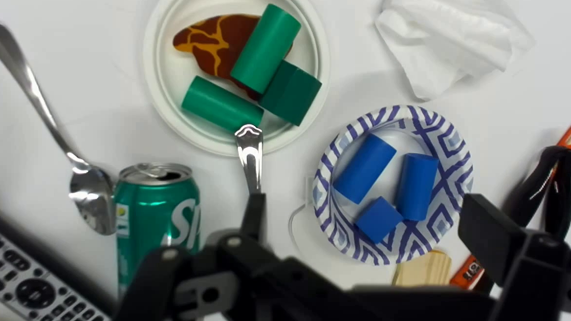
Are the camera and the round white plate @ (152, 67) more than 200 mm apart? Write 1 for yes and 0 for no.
1
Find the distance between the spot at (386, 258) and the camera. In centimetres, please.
About 34.8 cm.
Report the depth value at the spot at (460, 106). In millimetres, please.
About 360 mm.
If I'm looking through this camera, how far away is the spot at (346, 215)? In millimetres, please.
About 358 mm.
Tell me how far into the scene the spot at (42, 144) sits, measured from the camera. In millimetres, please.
About 304 mm.
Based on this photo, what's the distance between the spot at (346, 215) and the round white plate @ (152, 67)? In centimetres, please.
About 22.2 cm.
